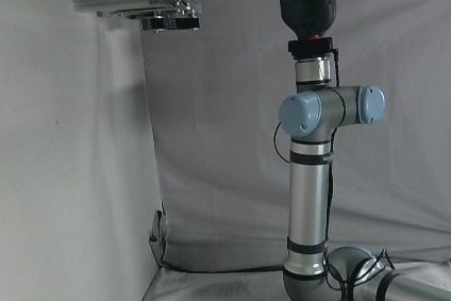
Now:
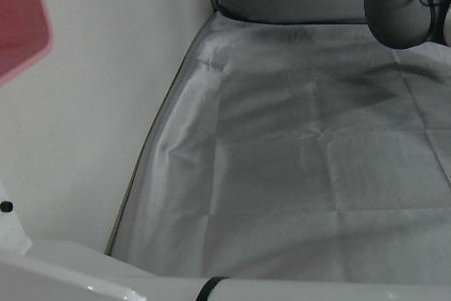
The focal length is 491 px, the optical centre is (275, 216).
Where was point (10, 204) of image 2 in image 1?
out of view
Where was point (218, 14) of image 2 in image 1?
[162, 271]
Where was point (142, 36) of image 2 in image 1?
out of view
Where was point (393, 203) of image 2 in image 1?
out of view
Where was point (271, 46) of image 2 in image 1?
out of view
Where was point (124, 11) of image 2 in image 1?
out of view
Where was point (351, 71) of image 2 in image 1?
out of view
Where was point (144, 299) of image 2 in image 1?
out of view
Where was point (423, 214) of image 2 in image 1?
out of view
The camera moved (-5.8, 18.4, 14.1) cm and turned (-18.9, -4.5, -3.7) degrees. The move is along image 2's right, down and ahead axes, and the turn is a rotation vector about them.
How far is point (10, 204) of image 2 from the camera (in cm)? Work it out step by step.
Same point in image 1: out of view, so can't triangulate
Depth ≈ 39.2 cm
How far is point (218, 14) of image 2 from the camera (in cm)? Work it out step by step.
Same point in image 1: (162, 271)
Lens distortion: small
Corrected for the turn = (162, 271) rotated by (18.9, 4.5, 3.7) degrees = (202, 101)
Parallax in y = 101 - 14 = 87 px
Pixels from centre = 101 - 216 = -115 px
Depth = (focal length * move down - pixels from centre * move ahead) / parallax = (491 * 18.4 - (-115) * 14.1) / 87 = (9034.4 - (-1621.5)) / 87 = 10655.9 / 87 = 122.5 cm
